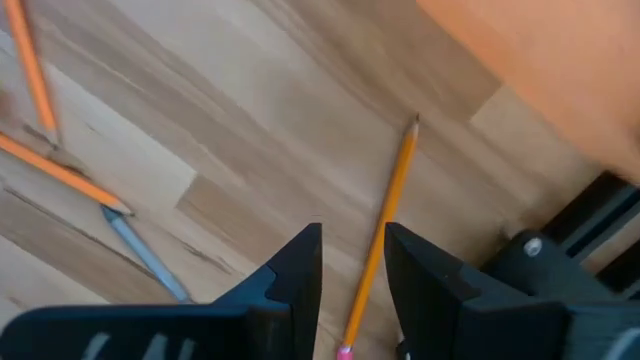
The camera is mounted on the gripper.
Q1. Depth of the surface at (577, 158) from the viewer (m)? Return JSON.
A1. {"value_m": 0.203}

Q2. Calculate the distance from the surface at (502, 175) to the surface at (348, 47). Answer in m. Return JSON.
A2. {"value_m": 0.126}

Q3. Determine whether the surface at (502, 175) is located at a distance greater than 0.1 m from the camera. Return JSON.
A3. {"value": true}

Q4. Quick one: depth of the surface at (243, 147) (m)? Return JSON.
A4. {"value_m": 0.205}

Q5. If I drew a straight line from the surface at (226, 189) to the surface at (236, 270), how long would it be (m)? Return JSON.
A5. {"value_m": 0.061}

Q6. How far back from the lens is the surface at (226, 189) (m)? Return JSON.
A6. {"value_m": 0.213}

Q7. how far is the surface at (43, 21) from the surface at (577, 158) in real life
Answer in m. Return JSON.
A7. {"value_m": 0.331}

